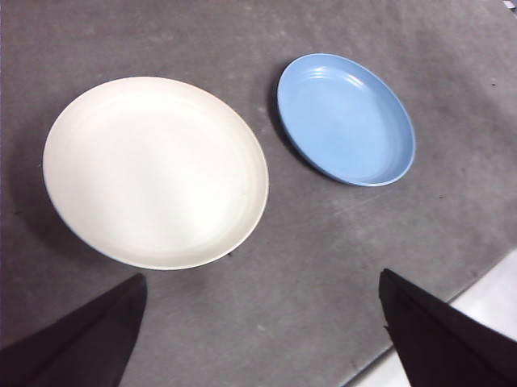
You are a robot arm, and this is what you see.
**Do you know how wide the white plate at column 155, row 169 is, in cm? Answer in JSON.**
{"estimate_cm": 20.1}

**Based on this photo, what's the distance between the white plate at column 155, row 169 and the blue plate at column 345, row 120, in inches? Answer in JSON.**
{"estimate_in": 10.3}

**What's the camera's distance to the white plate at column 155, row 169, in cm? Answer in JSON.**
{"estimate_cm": 36.2}

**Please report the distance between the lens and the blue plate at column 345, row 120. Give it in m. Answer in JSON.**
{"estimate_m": 0.490}

